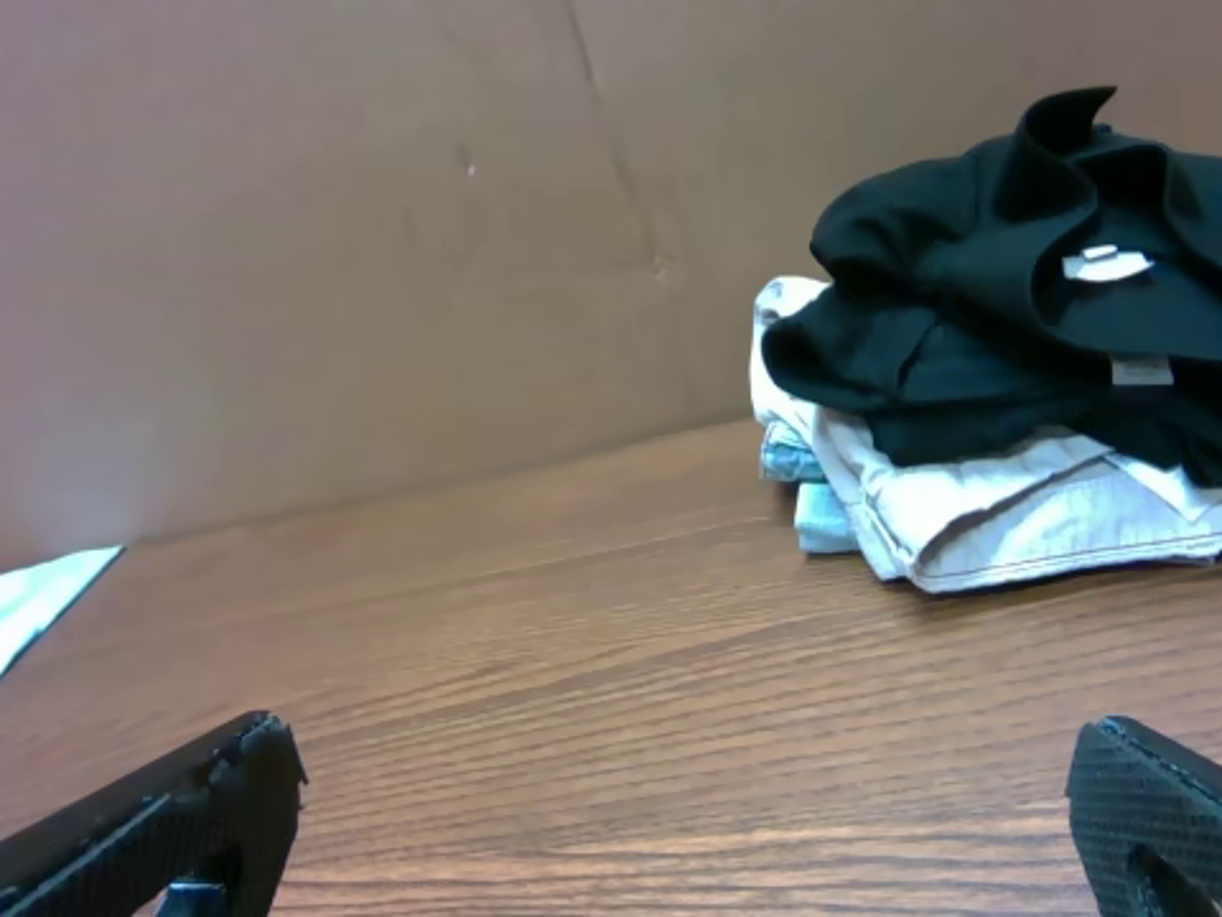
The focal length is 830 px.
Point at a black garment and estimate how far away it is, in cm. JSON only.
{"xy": [953, 342], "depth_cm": 36.6}
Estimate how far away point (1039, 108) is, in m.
0.351
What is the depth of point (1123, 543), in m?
0.356
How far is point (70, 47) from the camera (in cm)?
54.6
